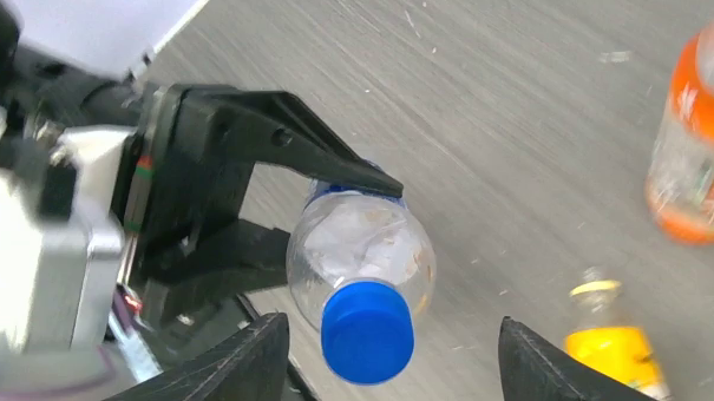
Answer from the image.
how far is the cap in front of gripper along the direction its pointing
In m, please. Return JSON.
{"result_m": 0.005}
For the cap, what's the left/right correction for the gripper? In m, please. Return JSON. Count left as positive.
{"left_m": 0.007}
